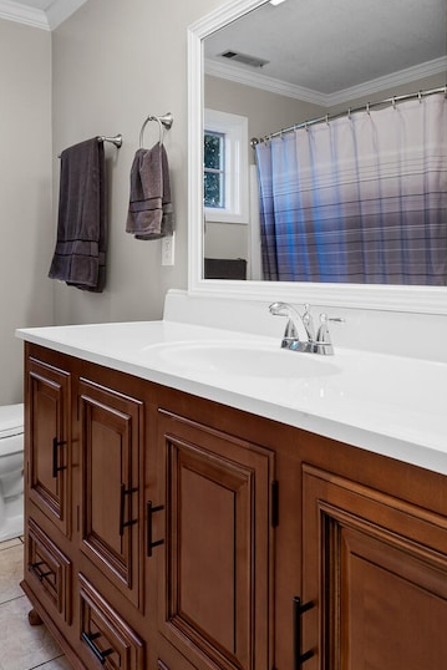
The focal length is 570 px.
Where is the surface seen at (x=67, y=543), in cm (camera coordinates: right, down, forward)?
(-40, 52, 154)

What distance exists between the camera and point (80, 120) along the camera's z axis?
258 centimetres

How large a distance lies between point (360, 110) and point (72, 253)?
149cm

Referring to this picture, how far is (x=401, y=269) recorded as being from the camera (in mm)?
1268

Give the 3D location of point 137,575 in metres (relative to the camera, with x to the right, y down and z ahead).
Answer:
(-0.17, 0.47, 1.21)

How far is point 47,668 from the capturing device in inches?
65.6

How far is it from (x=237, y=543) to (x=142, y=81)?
1.78m

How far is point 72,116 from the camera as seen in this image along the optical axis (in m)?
2.65

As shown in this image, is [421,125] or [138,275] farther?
[138,275]

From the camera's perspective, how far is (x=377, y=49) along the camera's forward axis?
1263mm

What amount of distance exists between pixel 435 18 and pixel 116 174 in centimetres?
149

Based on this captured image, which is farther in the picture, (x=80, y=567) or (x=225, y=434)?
(x=80, y=567)

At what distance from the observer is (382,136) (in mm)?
1289

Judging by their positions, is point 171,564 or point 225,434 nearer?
point 225,434

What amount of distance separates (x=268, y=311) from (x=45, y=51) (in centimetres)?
215

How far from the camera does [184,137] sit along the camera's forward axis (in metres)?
1.88

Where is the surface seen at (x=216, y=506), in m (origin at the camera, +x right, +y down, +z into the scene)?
(-0.01, 0.27, 0.97)

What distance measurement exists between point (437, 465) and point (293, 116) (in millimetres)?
1141

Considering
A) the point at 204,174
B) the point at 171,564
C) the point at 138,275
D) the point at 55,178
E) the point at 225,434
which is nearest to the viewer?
the point at 225,434

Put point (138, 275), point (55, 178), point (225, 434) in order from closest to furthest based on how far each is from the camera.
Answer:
point (225, 434) < point (138, 275) < point (55, 178)

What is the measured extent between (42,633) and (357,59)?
6.02 feet

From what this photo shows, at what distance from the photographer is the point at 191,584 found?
105 cm

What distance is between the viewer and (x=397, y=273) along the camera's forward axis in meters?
1.28
